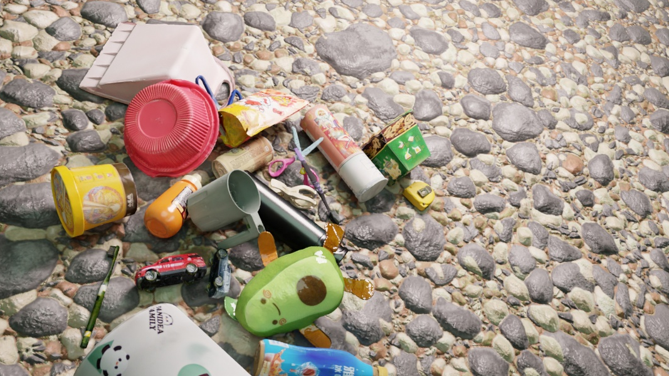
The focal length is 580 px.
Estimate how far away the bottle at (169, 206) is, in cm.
103.7
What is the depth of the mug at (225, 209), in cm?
100.8
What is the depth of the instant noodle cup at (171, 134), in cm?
105.4
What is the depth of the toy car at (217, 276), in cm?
99.2
